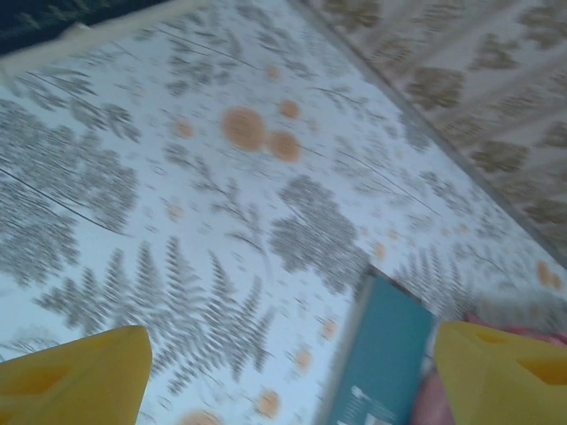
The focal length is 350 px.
Q1. Measure how much further back the surface at (x=299, y=325) is relative to the surface at (x=534, y=398). [mm] No need to be exact.
A1. 230

Q2. I want to know how far the dark blue booklet at (x=53, y=13) is from the camera. [mm] No need to be exact.
A2. 222

Q3. Camera-wise, the surface at (x=440, y=284) or the surface at (x=89, y=139), which is closer?
A3. surface at (x=89, y=139)

